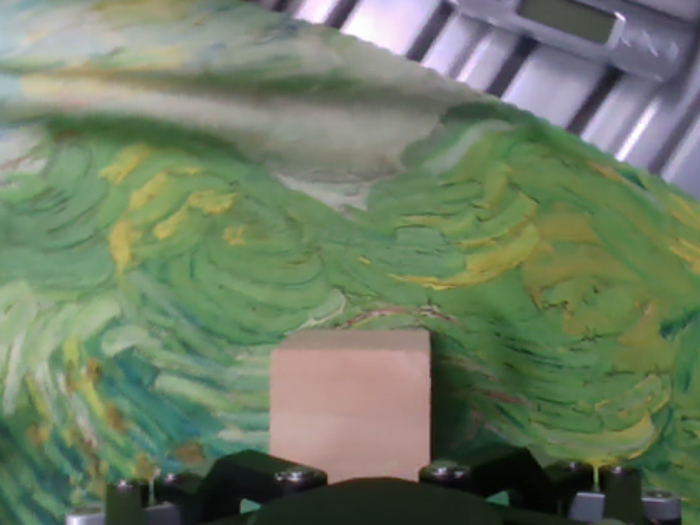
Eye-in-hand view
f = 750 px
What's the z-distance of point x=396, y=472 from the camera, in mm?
283 millimeters
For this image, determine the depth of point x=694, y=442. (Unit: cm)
32.6 centimeters
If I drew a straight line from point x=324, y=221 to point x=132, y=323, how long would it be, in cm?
9.9 centimeters
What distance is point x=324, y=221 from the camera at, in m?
0.343 meters
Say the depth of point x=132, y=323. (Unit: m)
0.351 meters
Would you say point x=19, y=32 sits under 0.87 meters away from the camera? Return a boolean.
true
